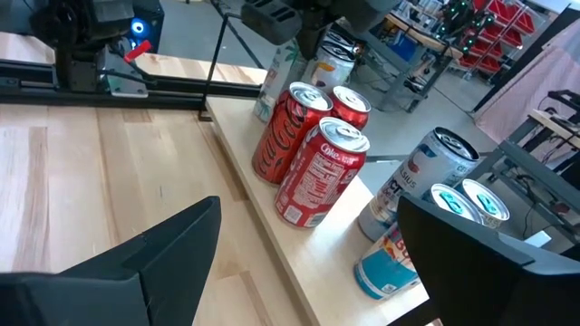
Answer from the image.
To set a cup down right next to the blue can at pixel column 385, row 273, which side of the image should it go on, right or left? -> right
If this image were projected onto a see-through screen, is the blue can at pixel column 385, row 273 on the left or right for viewers behind the screen? -> left
